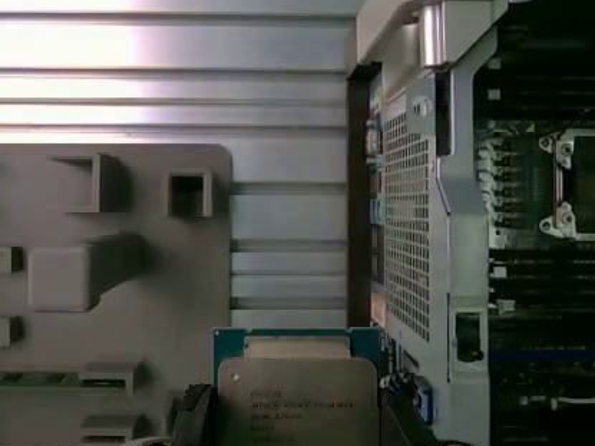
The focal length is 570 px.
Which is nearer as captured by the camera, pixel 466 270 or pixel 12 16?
pixel 466 270

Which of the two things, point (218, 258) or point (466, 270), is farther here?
point (218, 258)

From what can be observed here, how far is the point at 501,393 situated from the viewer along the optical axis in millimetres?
334

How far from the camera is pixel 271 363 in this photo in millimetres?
153

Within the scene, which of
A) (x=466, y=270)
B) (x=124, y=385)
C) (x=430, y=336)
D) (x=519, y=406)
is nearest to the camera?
(x=466, y=270)

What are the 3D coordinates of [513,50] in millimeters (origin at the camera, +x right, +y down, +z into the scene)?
(147, -117, 386)

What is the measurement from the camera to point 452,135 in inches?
9.76

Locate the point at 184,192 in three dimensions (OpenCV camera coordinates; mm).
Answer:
(-75, -20, 373)

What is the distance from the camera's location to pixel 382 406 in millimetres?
151

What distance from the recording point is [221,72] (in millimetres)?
392

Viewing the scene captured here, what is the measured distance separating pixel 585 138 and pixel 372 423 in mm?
314

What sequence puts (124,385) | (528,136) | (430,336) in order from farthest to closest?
1. (528,136)
2. (124,385)
3. (430,336)

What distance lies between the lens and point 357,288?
0.385 meters

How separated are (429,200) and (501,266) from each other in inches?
5.92

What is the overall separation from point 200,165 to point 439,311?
20.5 centimetres

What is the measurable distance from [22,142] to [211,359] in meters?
0.198

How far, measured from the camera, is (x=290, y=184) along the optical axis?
398mm

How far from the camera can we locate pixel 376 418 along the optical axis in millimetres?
154

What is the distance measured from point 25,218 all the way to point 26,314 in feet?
0.215

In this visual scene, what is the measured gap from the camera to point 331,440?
15.4 cm

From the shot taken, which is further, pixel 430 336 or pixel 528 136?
pixel 528 136

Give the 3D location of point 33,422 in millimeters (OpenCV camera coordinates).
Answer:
(-180, 136, 384)
